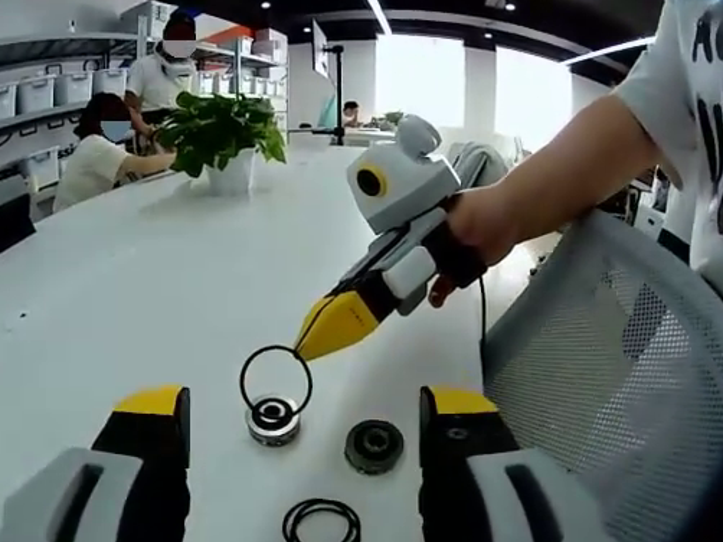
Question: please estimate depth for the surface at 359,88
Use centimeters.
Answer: 476.6

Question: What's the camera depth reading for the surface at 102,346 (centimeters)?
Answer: 24.5

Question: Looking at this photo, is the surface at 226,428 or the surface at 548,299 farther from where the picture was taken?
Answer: surface at 548,299

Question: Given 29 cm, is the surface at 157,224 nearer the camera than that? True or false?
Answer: false

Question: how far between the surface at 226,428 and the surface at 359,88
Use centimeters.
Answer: 566.8

